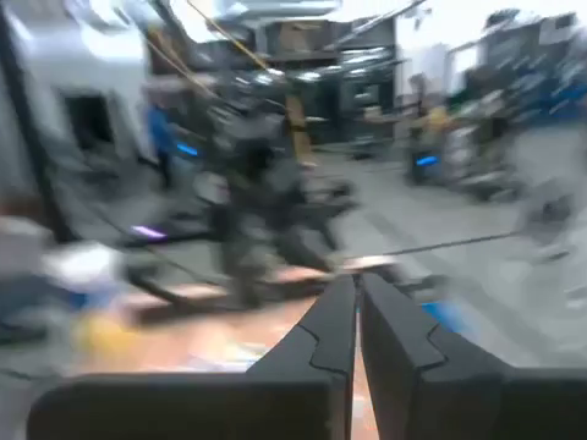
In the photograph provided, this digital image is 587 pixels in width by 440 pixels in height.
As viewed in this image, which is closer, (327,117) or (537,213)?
(537,213)

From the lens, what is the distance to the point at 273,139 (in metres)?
0.506

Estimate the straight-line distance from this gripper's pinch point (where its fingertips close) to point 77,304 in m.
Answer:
0.796

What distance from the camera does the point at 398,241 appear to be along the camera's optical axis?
356.3 cm

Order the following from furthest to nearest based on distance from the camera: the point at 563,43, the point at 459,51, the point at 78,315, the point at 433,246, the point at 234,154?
1. the point at 459,51
2. the point at 563,43
3. the point at 433,246
4. the point at 78,315
5. the point at 234,154

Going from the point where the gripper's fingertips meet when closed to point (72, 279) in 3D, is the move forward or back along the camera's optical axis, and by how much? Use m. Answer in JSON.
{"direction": "forward", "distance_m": 0.643}

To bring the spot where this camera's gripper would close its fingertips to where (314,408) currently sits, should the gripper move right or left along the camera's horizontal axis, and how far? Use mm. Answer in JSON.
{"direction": "left", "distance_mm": 16}

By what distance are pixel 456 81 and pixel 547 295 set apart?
334.5 centimetres

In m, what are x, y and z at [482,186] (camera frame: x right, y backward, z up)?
(2.162, -4.375, 0.386)

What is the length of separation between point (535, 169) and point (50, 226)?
523.3 cm

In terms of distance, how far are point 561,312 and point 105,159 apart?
4.595 metres

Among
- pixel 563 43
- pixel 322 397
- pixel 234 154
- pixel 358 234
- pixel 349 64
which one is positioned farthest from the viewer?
pixel 349 64

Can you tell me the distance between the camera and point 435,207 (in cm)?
443.6

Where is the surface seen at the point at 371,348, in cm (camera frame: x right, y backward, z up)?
(1.8, -8.8, -2.9)

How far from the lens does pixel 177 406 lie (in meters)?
0.036

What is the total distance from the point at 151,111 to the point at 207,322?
155.48 inches

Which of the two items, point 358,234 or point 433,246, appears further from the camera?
point 358,234

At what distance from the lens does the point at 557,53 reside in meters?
4.270

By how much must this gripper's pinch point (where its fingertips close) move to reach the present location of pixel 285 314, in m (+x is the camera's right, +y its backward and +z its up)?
(-0.035, -0.797, -0.197)

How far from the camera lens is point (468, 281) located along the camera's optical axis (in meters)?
2.696

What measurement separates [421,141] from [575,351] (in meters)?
3.805

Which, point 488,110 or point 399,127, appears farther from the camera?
point 399,127

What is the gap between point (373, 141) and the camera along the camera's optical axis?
5.572 metres

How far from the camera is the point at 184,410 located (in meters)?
0.036

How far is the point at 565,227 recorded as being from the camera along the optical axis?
2853 mm

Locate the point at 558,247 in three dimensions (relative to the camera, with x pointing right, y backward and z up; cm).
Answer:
(214.1, -303.5, -22.2)

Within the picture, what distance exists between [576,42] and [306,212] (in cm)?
523.1
